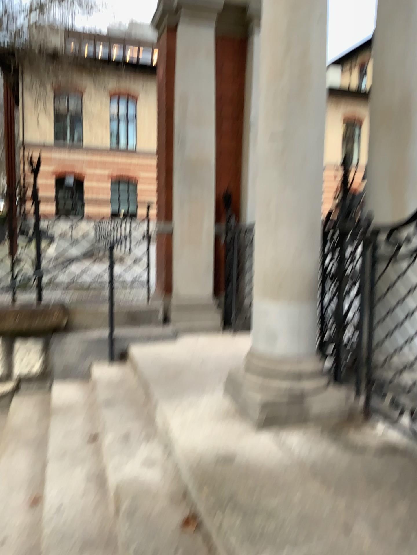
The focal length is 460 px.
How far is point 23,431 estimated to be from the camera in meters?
3.36

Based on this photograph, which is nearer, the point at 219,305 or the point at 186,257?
the point at 186,257

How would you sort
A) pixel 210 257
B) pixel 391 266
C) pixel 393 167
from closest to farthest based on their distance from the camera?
pixel 391 266, pixel 393 167, pixel 210 257

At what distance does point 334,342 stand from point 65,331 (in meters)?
2.58

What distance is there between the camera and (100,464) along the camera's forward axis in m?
2.54

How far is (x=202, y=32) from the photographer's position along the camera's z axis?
14.7ft

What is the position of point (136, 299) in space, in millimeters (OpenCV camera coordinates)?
(-714, 281, 4641)

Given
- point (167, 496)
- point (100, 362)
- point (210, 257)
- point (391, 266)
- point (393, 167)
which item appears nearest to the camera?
point (167, 496)

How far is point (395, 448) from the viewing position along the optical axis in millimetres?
2246

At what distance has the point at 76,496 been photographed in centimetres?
229

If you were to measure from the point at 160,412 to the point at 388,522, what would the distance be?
1.39 metres

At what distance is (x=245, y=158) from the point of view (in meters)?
4.81

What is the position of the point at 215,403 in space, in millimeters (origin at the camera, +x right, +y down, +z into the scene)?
(44, 793, 2764)

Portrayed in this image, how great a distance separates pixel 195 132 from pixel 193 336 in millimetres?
1997

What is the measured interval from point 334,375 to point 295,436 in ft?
2.13

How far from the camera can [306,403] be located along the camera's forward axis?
2.56m

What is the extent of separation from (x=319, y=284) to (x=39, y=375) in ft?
8.93

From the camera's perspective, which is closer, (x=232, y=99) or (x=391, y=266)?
(x=391, y=266)

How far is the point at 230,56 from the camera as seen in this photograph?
4770 mm

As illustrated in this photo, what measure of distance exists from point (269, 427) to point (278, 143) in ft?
5.00

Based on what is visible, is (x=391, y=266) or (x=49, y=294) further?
(x=49, y=294)

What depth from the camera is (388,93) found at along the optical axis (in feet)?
8.84

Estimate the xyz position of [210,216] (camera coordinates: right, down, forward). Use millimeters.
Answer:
(31, -562, 4730)
